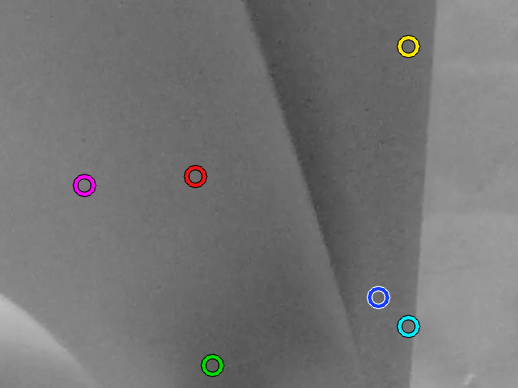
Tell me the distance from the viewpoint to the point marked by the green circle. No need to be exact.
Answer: The point marked by the green circle sits about 74 mm away.
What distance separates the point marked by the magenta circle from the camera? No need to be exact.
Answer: Roughly 77 mm from the viewpoint.
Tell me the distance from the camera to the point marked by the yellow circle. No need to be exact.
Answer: Approximately 56 mm.
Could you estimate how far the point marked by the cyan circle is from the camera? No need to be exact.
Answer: About 61 mm.
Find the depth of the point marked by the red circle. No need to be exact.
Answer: About 69 mm.
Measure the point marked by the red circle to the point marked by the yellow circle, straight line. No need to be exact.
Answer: Close to 26 mm.
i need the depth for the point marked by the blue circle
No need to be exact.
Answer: About 62 mm.
